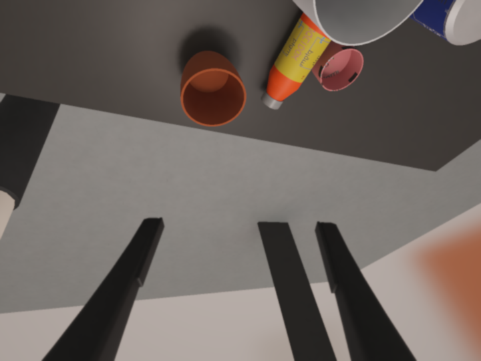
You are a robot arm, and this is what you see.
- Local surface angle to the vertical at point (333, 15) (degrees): 0
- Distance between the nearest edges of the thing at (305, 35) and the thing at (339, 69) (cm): 0.9
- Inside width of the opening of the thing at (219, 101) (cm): 7.1
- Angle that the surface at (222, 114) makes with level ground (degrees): 87
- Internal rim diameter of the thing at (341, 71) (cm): 5.4
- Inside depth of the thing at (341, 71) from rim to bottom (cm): 3.1
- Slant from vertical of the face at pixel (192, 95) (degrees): 13
